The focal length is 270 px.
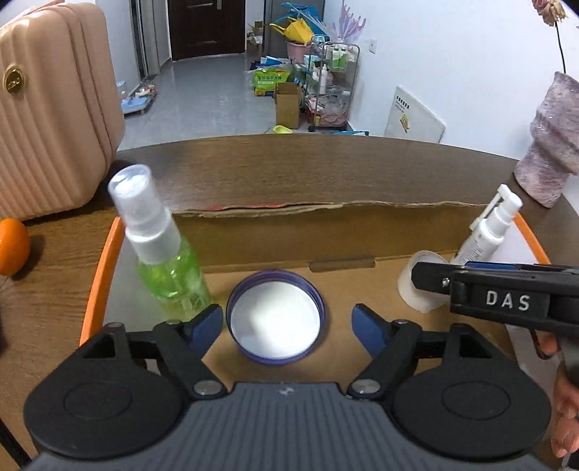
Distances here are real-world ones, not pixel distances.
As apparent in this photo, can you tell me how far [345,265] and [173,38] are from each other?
4540 millimetres

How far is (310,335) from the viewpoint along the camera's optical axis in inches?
6.99

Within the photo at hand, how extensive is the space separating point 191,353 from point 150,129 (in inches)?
89.59

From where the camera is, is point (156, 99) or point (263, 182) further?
point (156, 99)

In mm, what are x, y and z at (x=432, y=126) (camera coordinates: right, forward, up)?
(576, 899, 459)

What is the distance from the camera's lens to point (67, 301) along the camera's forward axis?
179mm

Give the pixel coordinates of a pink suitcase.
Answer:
(47, 108)

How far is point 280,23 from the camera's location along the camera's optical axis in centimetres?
180.0

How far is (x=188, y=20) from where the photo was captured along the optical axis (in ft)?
9.247

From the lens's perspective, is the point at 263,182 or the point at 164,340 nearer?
the point at 164,340

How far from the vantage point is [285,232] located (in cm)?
18.7

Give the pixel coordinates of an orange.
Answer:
[12, 246]

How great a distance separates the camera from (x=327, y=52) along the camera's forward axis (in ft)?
4.502

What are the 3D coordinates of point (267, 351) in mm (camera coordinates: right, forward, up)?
(-13, 170, -73)

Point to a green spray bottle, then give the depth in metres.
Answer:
(167, 267), 0.116 metres

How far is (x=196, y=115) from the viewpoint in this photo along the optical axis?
1.989 m

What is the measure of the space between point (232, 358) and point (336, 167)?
0.790 feet

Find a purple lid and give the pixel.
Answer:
(276, 320)

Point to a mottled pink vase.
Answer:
[549, 145]

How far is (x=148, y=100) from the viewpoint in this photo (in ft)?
6.800

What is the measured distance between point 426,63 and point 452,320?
1.130m

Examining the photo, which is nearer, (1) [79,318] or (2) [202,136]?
(1) [79,318]
